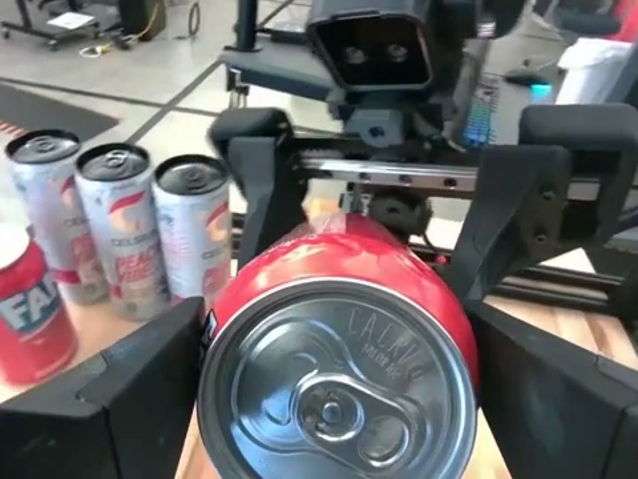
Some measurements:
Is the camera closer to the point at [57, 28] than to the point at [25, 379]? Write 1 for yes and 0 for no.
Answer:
0
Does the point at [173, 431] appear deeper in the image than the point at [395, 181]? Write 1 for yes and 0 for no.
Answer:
0
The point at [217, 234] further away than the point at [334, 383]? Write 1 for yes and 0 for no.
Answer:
1
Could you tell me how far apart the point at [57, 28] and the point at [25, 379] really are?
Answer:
~414.9 cm.
